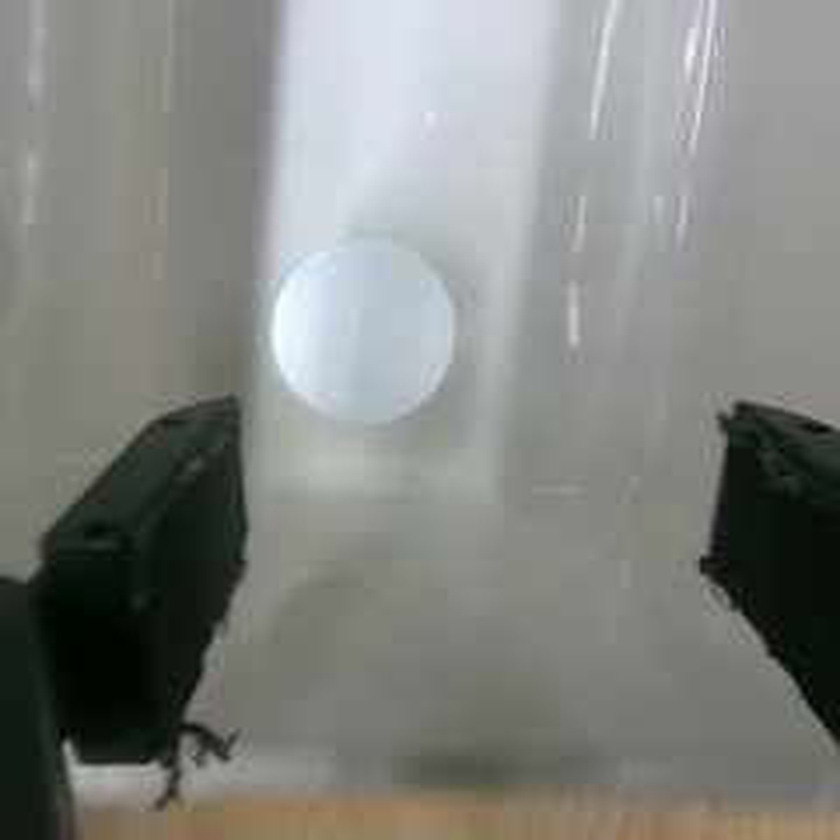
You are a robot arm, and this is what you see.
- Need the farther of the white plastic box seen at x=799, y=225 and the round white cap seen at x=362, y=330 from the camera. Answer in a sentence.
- Between the round white cap seen at x=362, y=330 and the white plastic box seen at x=799, y=225, the one that lies farther from the camera is the white plastic box.
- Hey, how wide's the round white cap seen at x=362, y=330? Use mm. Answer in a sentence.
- The real-world width of the round white cap seen at x=362, y=330 is close to 40 millimetres.
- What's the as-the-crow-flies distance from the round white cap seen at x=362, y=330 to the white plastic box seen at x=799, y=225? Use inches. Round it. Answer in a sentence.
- The actual distance between the round white cap seen at x=362, y=330 and the white plastic box seen at x=799, y=225 is close to 5 inches.
